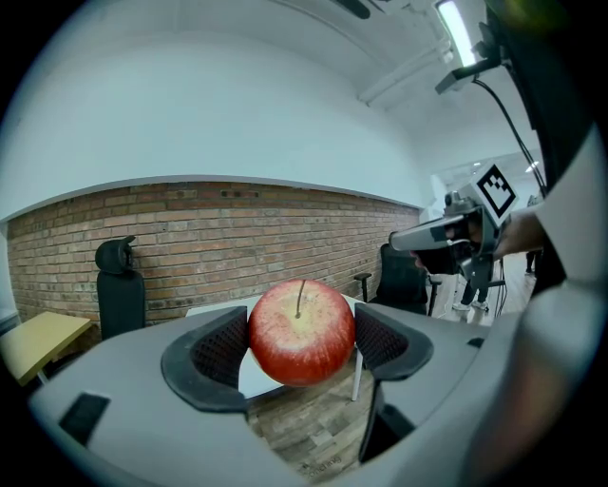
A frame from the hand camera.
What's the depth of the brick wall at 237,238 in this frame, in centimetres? The depth is 76.0 centimetres.
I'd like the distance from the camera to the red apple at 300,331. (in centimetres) 7.0 centimetres.
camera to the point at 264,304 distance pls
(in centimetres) That's 8.5 centimetres.
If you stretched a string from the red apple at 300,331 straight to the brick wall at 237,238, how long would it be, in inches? Approximately 30.8 inches.
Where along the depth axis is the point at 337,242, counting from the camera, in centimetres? The depth is 115.6 centimetres.
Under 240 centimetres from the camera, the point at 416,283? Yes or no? yes
